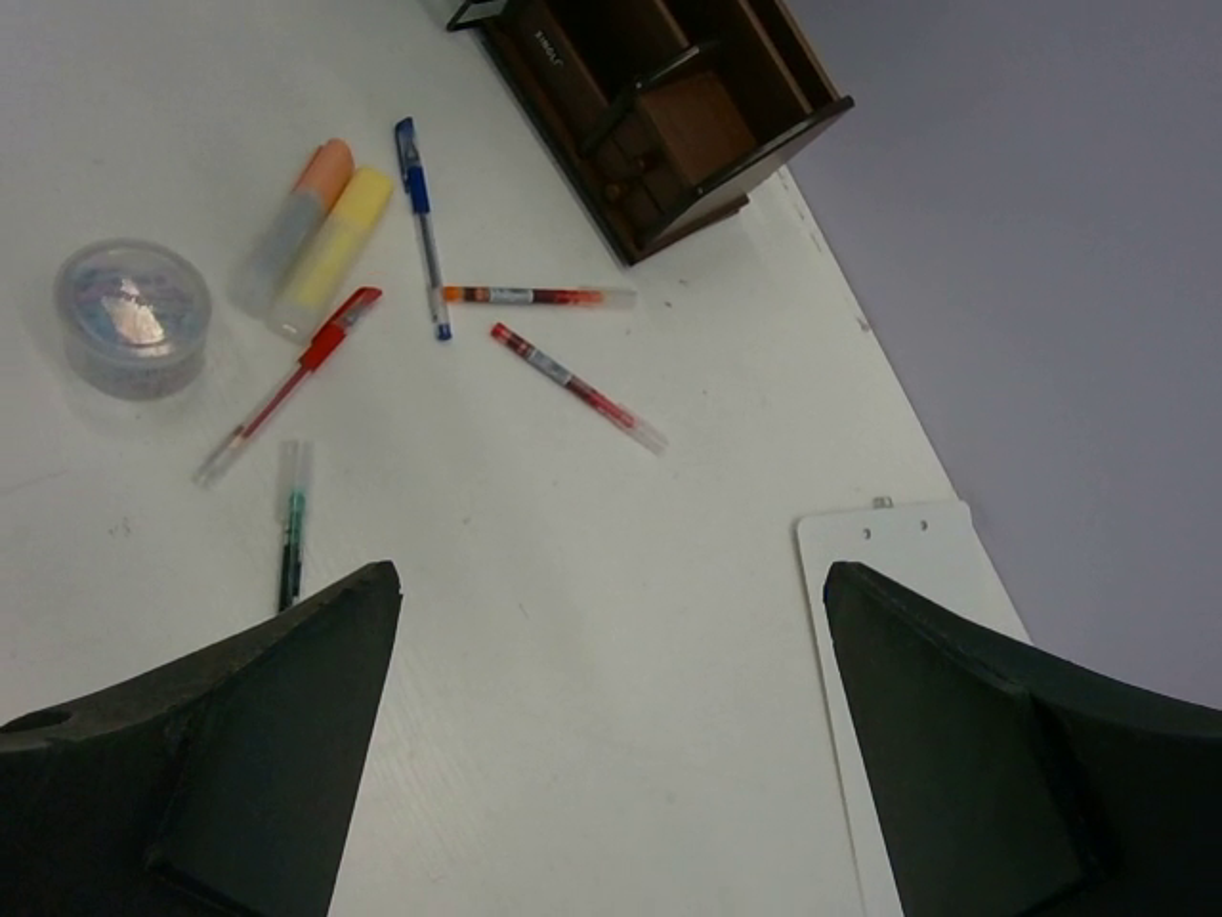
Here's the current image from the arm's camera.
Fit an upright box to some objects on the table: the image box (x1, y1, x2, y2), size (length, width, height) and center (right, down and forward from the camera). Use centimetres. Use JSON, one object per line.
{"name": "clear plastic container", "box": [55, 239, 212, 399], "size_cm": [6.2, 5.6, 4.9], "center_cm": [-22.3, -6.2, 35.4]}
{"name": "orange highlighter", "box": [229, 139, 355, 317], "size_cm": [11.1, 2.3, 1.9], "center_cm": [-17.6, -13.0, 42.1]}
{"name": "yellow highlighter", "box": [267, 168, 393, 342], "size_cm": [11.2, 2.6, 1.7], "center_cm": [-15.8, -11.7, 42.9]}

